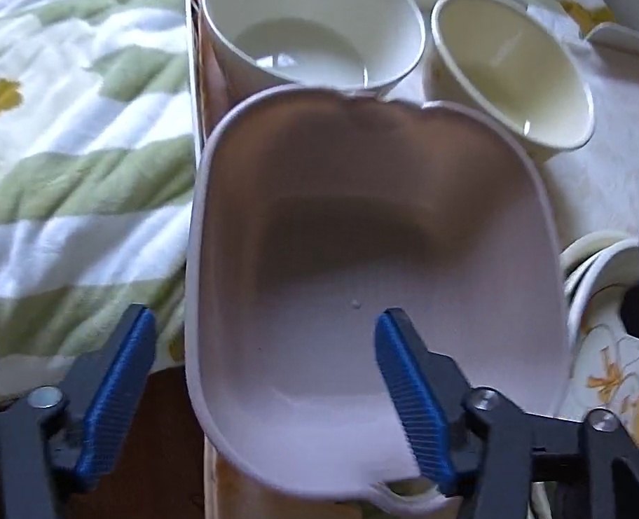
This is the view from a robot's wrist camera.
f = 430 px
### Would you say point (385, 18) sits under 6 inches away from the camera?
nope

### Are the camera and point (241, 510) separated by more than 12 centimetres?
yep

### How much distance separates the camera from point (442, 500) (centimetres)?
12.4 centimetres

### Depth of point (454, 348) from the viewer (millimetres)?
200 millimetres

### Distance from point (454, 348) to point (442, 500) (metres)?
0.087 metres

